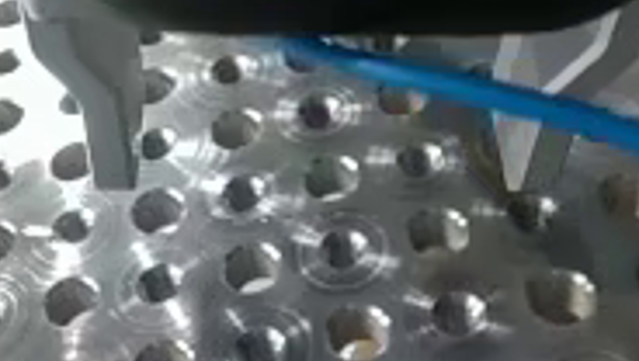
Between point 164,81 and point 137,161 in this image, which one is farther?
point 164,81

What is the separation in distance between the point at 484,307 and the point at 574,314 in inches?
0.48

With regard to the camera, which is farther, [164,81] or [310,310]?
[164,81]

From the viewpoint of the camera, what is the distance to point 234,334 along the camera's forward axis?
0.507ft

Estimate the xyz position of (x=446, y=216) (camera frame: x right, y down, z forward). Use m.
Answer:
(0.019, 0.005, 0.162)

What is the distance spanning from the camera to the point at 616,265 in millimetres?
152

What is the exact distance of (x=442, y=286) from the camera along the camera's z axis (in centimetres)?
15.4

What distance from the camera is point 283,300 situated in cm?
15.7

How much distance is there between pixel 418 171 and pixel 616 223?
0.03 m

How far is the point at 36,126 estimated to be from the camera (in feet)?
0.61

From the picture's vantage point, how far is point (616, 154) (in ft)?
0.54

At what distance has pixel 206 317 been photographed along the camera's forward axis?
15.7 centimetres

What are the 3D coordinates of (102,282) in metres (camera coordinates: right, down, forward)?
(-0.034, 0.016, 0.164)

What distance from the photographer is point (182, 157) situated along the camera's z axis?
17.6cm

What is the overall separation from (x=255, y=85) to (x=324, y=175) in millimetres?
24

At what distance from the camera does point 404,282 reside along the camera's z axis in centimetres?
15.6

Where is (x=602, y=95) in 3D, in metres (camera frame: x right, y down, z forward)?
(0.045, -0.014, 0.171)

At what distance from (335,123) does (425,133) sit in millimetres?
15

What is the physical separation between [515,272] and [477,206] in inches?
0.50
